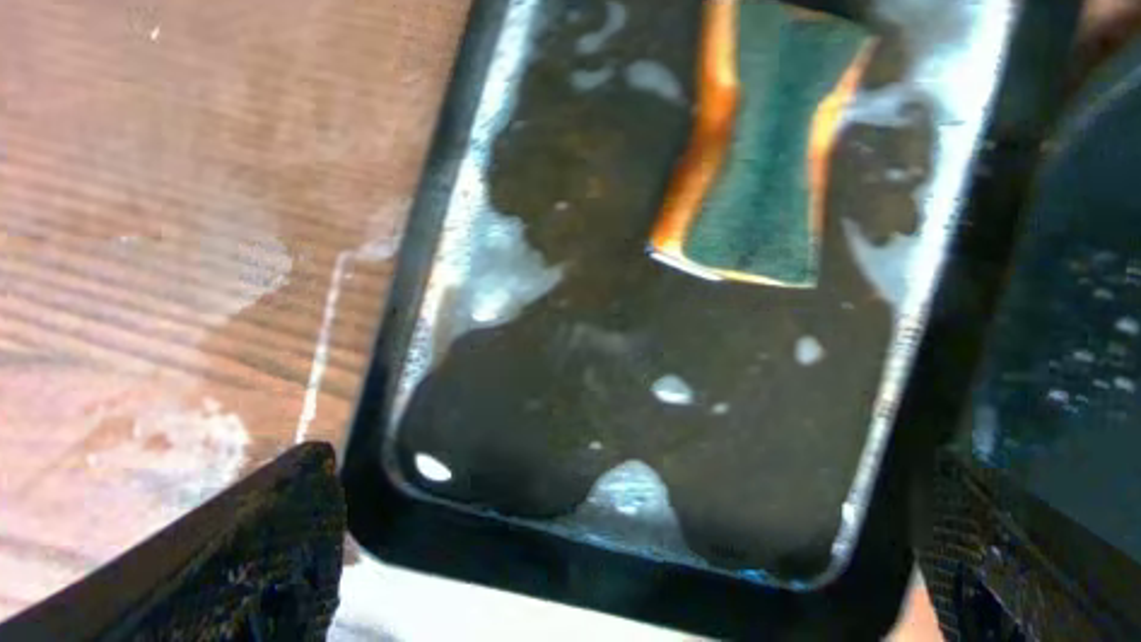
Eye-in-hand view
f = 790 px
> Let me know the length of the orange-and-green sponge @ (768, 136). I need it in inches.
3.6 inches
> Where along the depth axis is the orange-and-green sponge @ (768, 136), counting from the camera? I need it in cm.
24.8 centimetres
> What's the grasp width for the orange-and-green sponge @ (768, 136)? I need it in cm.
4.6 centimetres
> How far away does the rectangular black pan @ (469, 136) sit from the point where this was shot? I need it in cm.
26.3 centimetres
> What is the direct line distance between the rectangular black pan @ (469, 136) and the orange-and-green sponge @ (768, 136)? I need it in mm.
99 millimetres
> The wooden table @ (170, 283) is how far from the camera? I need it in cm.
26.1 centimetres
